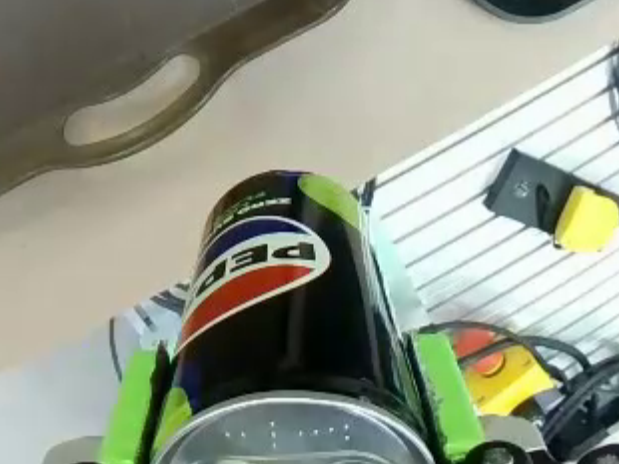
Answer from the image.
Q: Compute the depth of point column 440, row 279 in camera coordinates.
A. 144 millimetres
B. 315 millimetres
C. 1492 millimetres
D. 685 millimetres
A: D.
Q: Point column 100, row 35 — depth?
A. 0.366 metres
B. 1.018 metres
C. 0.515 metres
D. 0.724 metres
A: A.
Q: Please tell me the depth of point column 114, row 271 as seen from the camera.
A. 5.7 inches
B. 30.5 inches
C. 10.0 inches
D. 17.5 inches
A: D.
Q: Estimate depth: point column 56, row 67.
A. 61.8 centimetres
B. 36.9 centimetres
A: B.
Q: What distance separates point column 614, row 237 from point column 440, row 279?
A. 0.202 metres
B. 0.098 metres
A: A.
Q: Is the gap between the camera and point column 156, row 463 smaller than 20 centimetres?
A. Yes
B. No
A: A.
